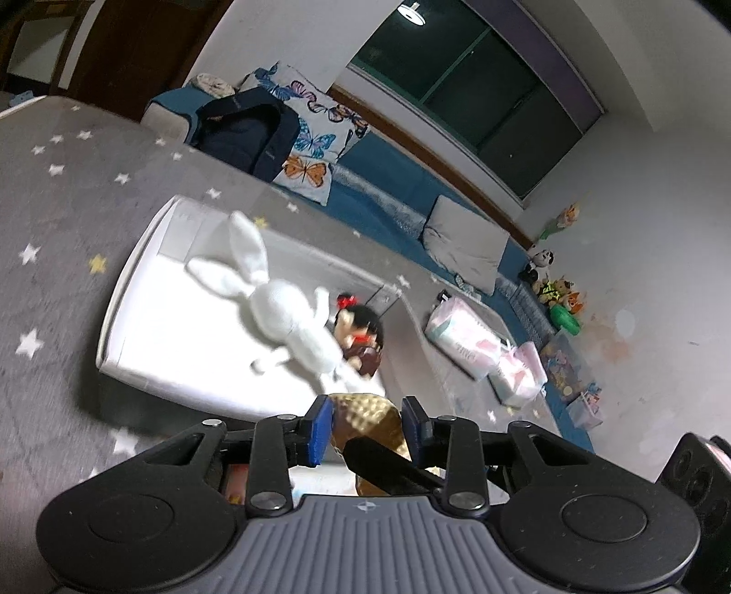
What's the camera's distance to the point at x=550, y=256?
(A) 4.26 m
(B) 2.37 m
B
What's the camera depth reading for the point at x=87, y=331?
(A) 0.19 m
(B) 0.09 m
A
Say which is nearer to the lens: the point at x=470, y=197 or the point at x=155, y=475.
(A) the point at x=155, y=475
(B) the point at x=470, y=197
A
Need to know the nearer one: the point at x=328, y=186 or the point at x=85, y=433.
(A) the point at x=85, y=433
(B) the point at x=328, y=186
A
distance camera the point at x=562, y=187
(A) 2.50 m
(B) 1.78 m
A
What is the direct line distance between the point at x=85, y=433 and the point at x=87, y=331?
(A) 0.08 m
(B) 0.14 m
A
